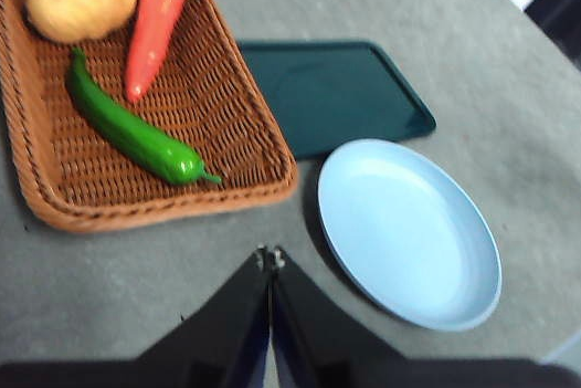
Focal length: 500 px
State whether the potato appears left or right of the gripper.
=> left
Is the blue plate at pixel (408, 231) left or right of the robot hand?
=> right
Horizontal and vertical move so the jaws point at the carrot?
=> 10.2 cm to the left; 3.0 cm up
From the fingertips, how far forward (along the gripper axis) is the carrot?
=> about 33.8 cm
is the pepper left of the jaws
=> yes
How far is the potato from where the picture was taken?
=> about 40.4 cm
How far is the pepper in front of your fingers, counting only the gripper's forward direction?
=> about 24.8 cm
How far must I translate sideways so my jaws align with the wicker basket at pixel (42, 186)?
=> 13.5 cm to the left
